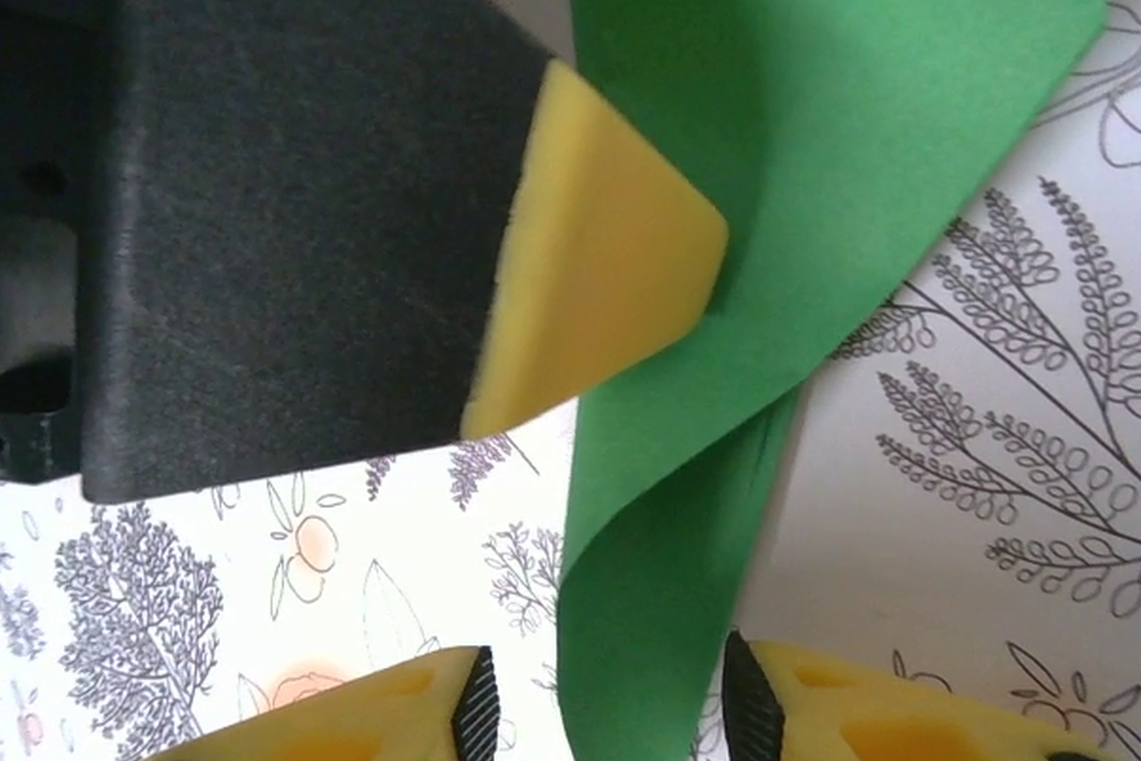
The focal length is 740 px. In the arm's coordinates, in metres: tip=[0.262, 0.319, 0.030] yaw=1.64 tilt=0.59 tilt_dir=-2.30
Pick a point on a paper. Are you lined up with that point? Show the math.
Paper: pixel (835, 88)
Where the gripper would land: (656, 636)
Offset right in the image ≈ 0.026 m
Offset up in the image ≈ 0.073 m
Image right, in the arm's axes = (cos(yaw), sin(yaw)) = (cos(1.64), sin(1.64)) = (-0.069, 0.998)
Image up, in the arm's axes = (-sin(yaw), cos(yaw)) = (-0.998, -0.069)
Move = offset right × image right + offset up × image up = 0.026 × (-0.069, 0.998) + 0.073 × (-0.998, -0.069) = (-0.075, 0.021) m
New position = tip + move = (0.262, 0.319) + (-0.075, 0.021) = (0.187, 0.340) m
Length of the move = √((-0.075)² + 0.021²) = 0.078 m
Lined up (within 0.02 m)? 0.078 ≥ 0.02, so no
